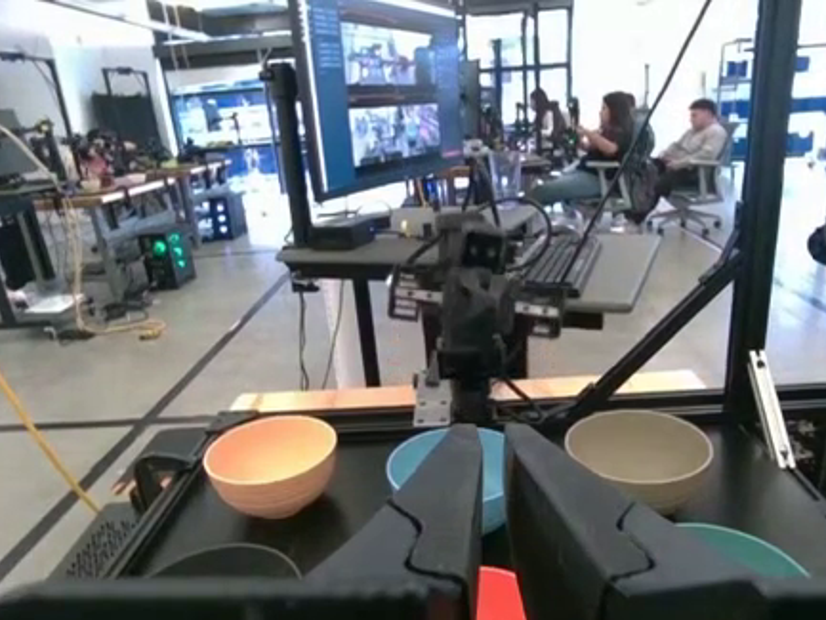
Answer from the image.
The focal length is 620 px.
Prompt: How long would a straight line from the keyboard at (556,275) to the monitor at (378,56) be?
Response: 2.1 feet.

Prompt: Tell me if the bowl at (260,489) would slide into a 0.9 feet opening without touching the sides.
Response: Yes.

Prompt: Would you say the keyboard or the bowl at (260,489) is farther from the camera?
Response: The keyboard.

